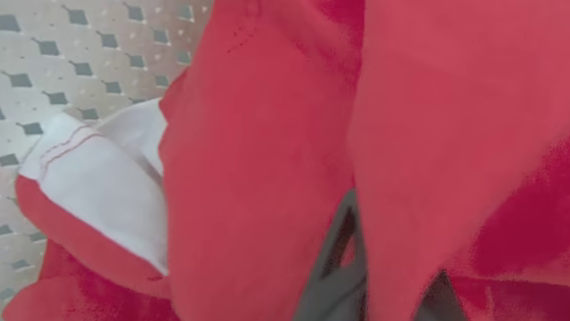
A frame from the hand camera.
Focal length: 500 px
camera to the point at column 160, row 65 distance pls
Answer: roughly 20.9 cm
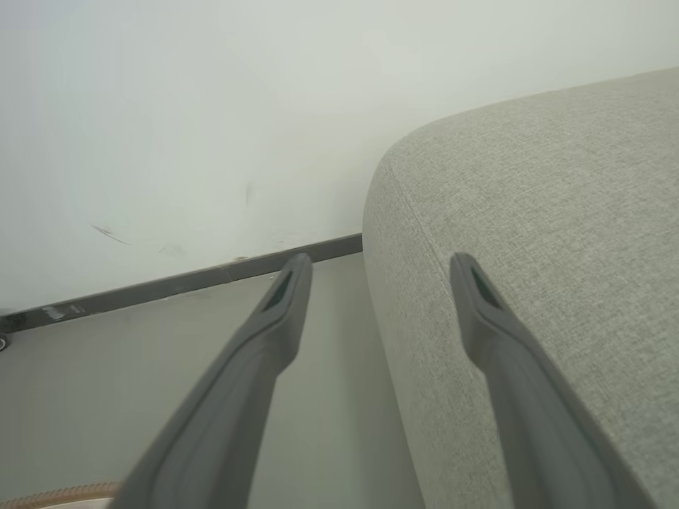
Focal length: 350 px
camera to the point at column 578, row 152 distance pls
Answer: roughly 22.0 cm
